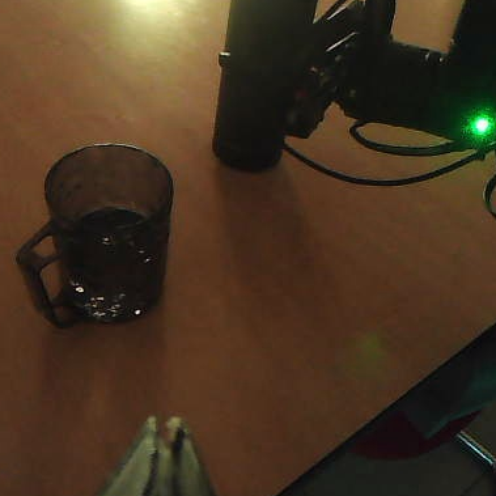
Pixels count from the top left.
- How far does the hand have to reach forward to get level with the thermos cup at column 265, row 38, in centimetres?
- Looks like 37.1 centimetres.
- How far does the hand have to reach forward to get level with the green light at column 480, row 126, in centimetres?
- Looks like 31.2 centimetres.
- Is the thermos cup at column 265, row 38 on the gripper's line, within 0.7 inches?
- no
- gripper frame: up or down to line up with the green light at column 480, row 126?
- Move down.
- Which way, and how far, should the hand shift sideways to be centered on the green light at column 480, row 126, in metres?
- It comes to 0.181 metres right.
